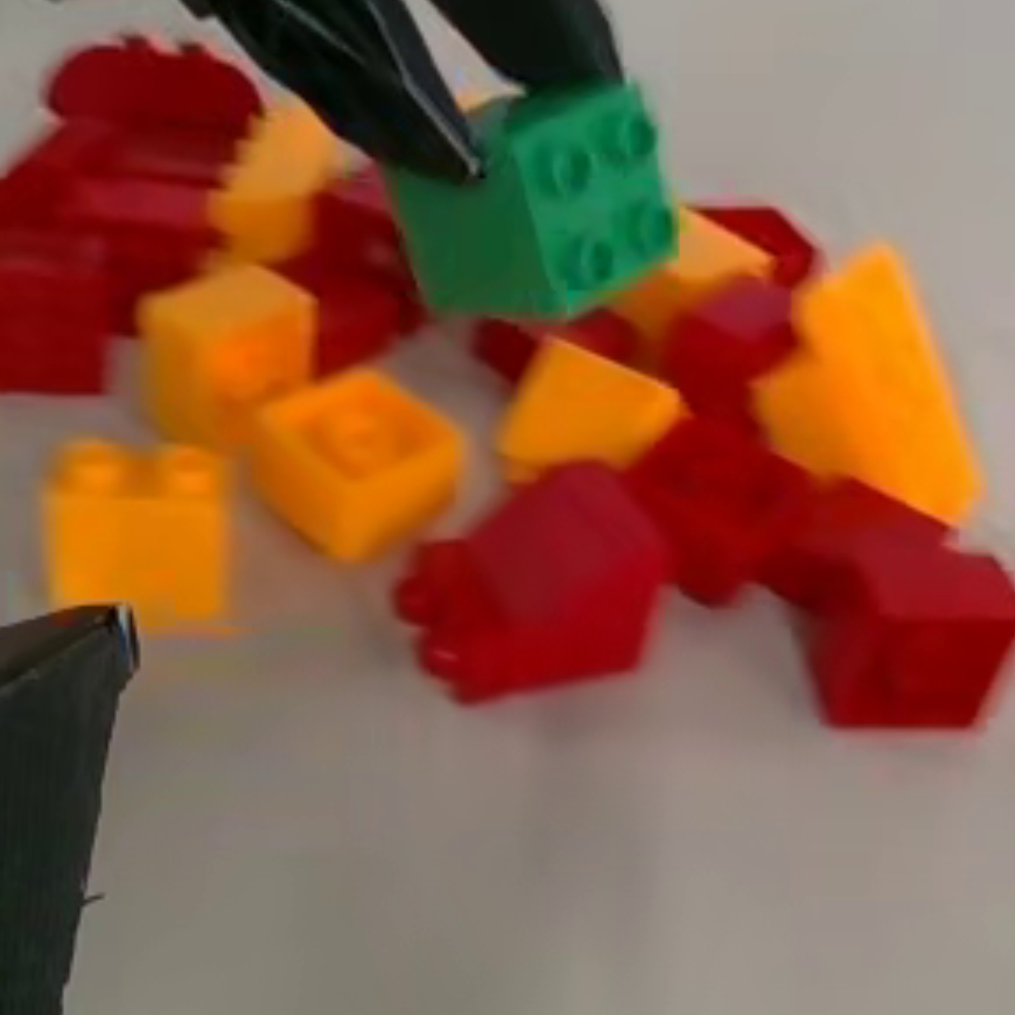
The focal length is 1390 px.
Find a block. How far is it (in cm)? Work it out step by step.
Pixel: (547, 197)
Opposite edges: (408, 249), (662, 169)
Size in the image = √((662 − 408)² + (249 − 169)²) = 266 px
Real size ≈ 5.0 cm
Distance from the camera = focal length × real size ÷ size in the image = 1390 × 5.0 ÷ 266 = 26.1 cm
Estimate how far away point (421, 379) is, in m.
0.326
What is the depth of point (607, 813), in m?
0.231
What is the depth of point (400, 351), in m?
0.333
